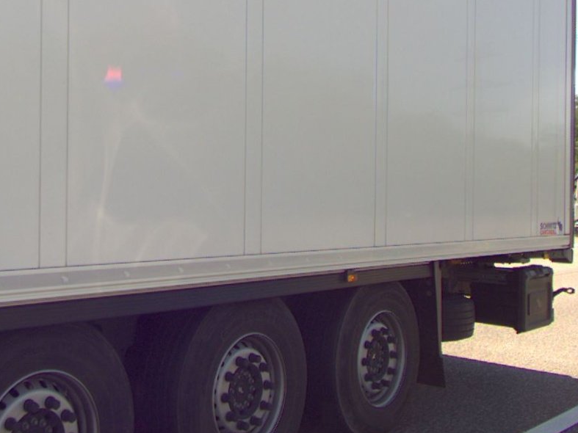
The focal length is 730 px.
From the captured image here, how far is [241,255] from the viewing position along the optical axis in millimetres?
3414

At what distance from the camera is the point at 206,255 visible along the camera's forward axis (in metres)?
3.34

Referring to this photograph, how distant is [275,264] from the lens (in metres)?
3.90

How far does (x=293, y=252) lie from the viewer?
373 cm

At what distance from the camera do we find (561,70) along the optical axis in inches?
271

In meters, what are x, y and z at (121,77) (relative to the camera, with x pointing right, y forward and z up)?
(-0.70, 2.97, 0.56)

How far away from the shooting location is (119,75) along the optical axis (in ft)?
9.71

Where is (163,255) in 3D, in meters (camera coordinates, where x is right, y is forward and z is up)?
(-0.54, 3.11, -0.17)

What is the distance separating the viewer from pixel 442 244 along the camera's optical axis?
519 cm

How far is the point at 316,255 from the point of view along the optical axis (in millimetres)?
3971

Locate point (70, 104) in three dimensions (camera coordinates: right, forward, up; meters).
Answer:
(-0.84, 2.72, 0.42)

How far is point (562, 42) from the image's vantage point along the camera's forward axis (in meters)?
6.89
